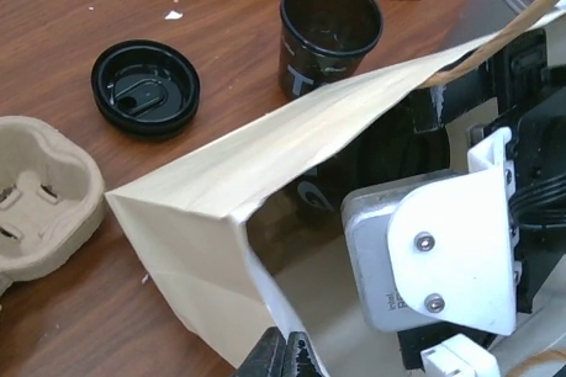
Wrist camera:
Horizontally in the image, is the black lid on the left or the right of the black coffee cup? left
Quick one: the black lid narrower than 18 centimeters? yes
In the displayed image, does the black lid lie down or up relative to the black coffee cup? down
